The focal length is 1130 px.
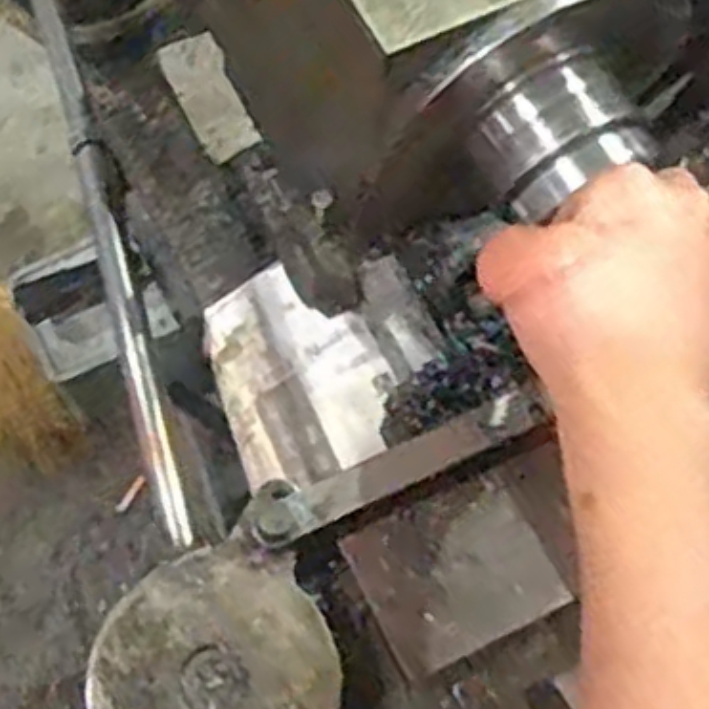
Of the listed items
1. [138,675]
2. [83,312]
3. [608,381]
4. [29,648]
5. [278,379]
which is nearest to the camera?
[608,381]

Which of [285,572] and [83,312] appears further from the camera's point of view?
[83,312]

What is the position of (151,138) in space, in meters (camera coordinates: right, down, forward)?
(-0.135, -0.145, 0.741)

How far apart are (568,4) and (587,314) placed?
0.125 meters

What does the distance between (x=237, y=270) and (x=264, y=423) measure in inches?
4.05

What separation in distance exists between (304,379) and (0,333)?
829 mm

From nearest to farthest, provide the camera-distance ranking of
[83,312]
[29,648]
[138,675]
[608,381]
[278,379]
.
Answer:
[608,381] → [138,675] → [278,379] → [83,312] → [29,648]

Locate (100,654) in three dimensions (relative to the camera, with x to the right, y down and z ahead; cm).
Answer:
(-10.3, 12.2, 45.5)

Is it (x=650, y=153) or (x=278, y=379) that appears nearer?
(x=650, y=153)

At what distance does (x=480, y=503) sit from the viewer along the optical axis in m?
0.498

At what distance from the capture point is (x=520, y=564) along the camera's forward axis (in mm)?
486

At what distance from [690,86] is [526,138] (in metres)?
0.298

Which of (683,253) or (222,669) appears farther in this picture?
(222,669)

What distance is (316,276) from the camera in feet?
1.927

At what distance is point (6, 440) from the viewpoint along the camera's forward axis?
53.52 inches

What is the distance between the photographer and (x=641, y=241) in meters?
0.397

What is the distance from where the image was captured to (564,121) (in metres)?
0.465

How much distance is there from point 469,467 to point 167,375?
43.4 centimetres

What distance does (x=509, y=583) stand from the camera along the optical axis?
1.590 feet

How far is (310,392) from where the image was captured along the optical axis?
0.665 meters

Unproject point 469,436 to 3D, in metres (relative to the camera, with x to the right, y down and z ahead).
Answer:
(0.048, 0.035, 0.493)

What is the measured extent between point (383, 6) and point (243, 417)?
0.320 metres

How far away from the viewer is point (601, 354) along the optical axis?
390mm
